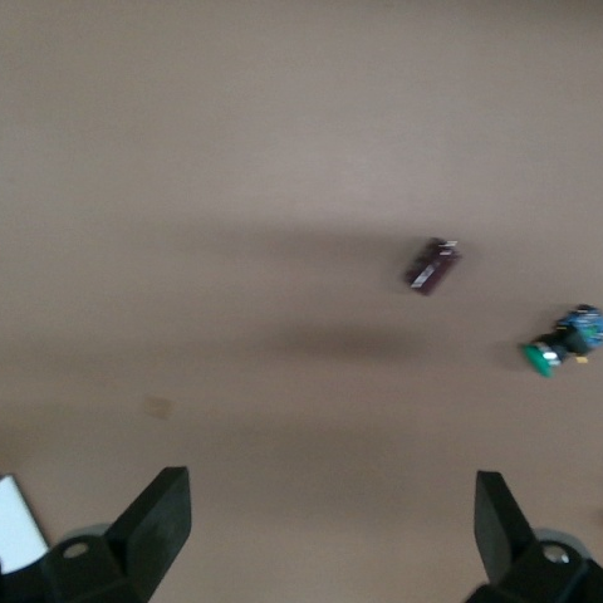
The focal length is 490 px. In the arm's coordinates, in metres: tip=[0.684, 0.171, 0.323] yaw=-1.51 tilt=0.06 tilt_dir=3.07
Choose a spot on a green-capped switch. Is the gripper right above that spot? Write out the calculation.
Green-capped switch: pixel (560, 346)
Going straight down, the gripper lands at: (357, 305)
Error right in the picture ≈ 0.196 m
Error up in the picture ≈ -0.038 m
Picture right, in the arm's axes = (cos(yaw), sin(yaw)) = (cos(-1.51), sin(-1.51)) = (0.061, -0.998)
Picture up, in the arm's axes = (-sin(yaw), cos(yaw)) = (0.998, 0.061)
Move = error right * picture right + error up * picture up = 0.196 * (0.061, -0.998) + (-0.038) * (0.998, 0.061) = (-0.026, -0.198) m
New position = tip + move = (0.684, 0.171) + (-0.026, -0.198) = (0.658, -0.027) m
Distance to move = sqrt((-0.026)^2 + (-0.198)^2) = 0.200 m
Lined up (within 0.02 m)? 0.200 >= 0.02, so no
